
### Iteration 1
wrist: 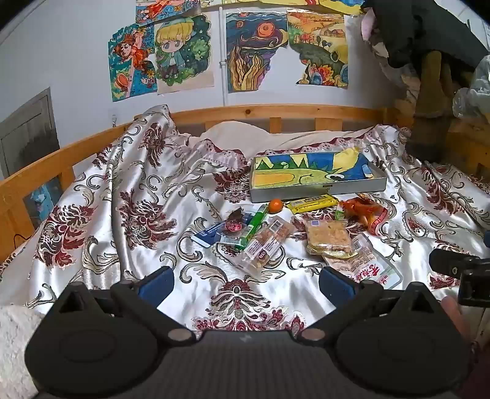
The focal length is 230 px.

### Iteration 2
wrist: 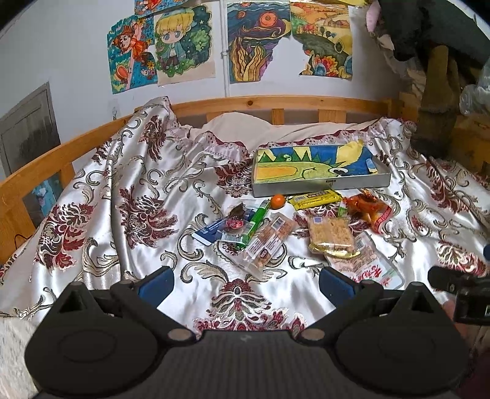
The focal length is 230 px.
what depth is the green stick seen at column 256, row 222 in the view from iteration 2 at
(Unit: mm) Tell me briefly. Roughly 421 millimetres from the viewpoint.
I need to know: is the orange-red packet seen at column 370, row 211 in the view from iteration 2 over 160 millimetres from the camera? yes
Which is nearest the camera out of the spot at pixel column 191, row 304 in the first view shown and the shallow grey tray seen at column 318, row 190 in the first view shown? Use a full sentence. It looks like the spot at pixel column 191, row 304 in the first view shown is nearer.
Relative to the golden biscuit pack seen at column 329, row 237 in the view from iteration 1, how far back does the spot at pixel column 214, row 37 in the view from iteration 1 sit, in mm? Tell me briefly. My estimate is 362 millimetres.
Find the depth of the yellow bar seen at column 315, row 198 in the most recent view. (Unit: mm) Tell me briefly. Approximately 467 millimetres.
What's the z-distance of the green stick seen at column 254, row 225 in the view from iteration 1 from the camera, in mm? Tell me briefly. Maybe 429 millimetres.
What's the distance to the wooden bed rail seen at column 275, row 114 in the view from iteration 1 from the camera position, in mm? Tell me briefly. Estimated at 839 millimetres.
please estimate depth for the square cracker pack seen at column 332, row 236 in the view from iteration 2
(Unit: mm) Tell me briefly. I'd say 362 millimetres.
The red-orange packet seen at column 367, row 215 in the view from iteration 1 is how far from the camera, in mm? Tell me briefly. Depth: 401 millimetres.
